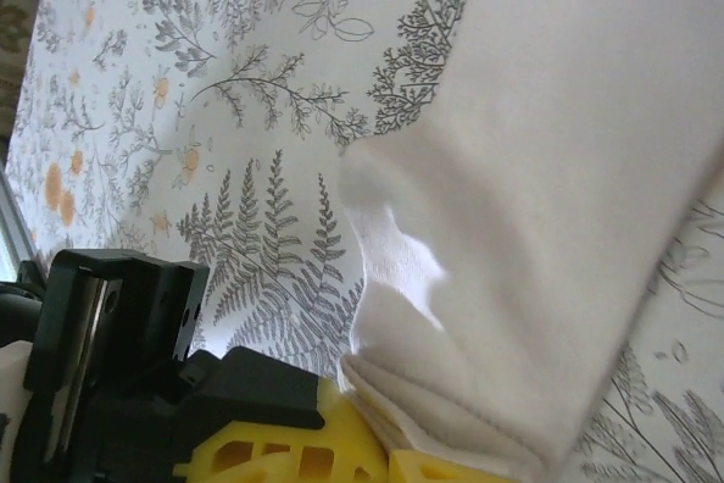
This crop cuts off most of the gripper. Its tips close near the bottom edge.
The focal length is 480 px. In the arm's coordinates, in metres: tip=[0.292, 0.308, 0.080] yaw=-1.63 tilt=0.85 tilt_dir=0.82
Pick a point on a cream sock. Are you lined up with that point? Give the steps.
Cream sock: pixel (529, 220)
Spot straight below the gripper: (483, 419)
Gap right in the image ≈ 0.015 m
Gap up in the image ≈ 0.058 m
Image right, in the arm's axes = (cos(yaw), sin(yaw)) = (cos(-1.63), sin(-1.63)) = (-0.059, -0.998)
Image up, in the arm's axes = (-sin(yaw), cos(yaw)) = (0.998, -0.059)
Move = gap right × image right + gap up × image up = 0.015 × (-0.059, -0.998) + 0.058 × (0.998, -0.059) = (0.057, -0.018) m
New position = tip + move = (0.292, 0.308) + (0.057, -0.018) = (0.349, 0.290) m
Length of the move = √(0.057² + (-0.018)²) = 0.060 m
Lined up (within 0.02 m)? 0.060 ≥ 0.02, so no
